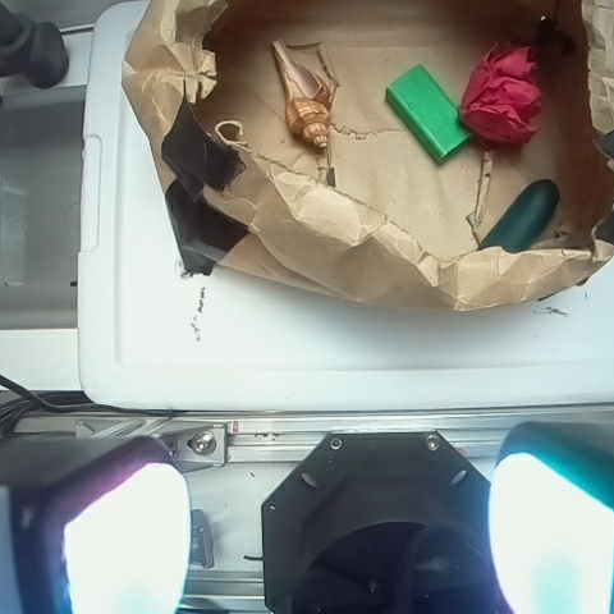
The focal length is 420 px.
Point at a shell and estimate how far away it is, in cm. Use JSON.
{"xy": [306, 102], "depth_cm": 27.0}
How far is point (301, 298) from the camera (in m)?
0.28
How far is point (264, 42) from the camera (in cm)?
29.1
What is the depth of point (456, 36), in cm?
28.7
